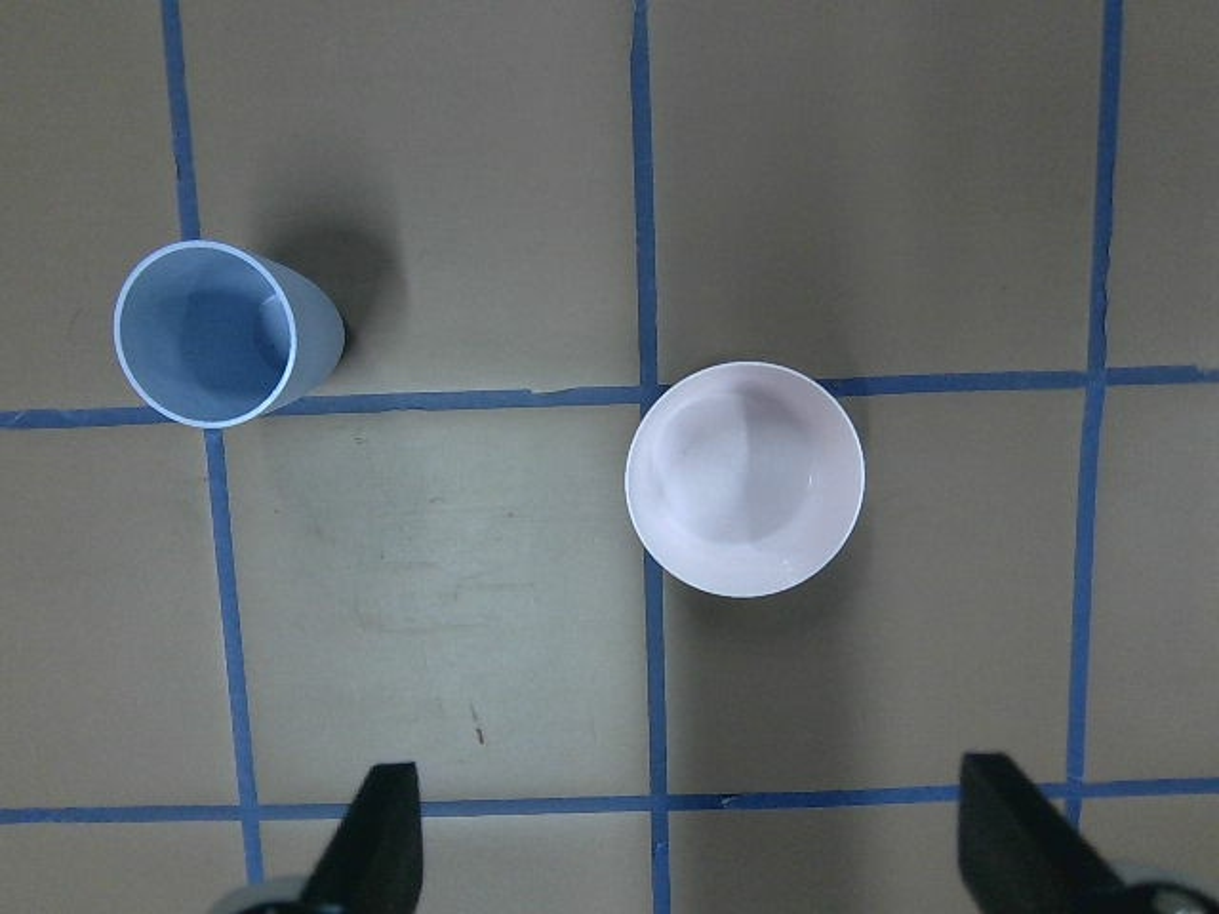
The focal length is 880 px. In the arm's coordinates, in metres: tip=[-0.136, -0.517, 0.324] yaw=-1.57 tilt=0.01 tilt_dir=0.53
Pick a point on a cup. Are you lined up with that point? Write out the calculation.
Cup: pixel (225, 334)
Going straight down, the gripper lands at: (646, 509)
Gap right in the picture ≈ -0.213 m
Gap up in the picture ≈ 0.097 m
Picture right, in the arm's axes = (cos(yaw), sin(yaw)) = (cos(-1.57), sin(-1.57)) = (0.001, -1.000)
Picture up, in the arm's axes = (-sin(yaw), cos(yaw)) = (1.000, 0.001)
Move = gap right × picture right + gap up × picture up = -0.213 × (0.001, -1.000) + 0.097 × (1.000, 0.001) = (0.097, 0.213) m
Target = tip + move = (-0.136, -0.517) + (0.097, 0.213) = (-0.039, -0.304) m
Distance to move = √(0.097² + 0.213²) = 0.234 m
Lined up (within 0.02 m)? 0.234 ≥ 0.02, so no
